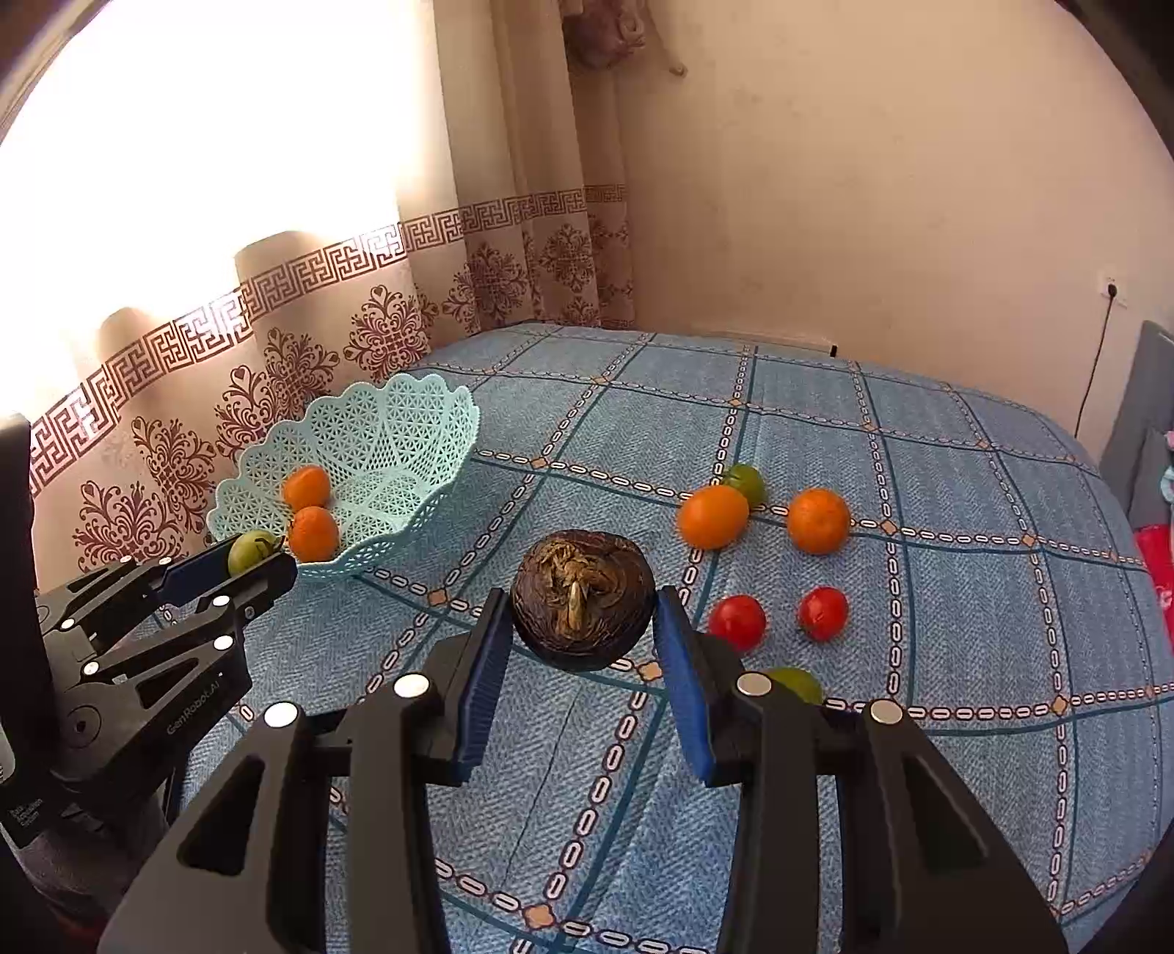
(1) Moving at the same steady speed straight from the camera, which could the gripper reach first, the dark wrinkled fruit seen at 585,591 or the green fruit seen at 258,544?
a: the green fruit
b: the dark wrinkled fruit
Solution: b
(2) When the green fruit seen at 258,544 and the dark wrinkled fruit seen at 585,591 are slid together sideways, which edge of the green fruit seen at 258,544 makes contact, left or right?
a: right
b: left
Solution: a
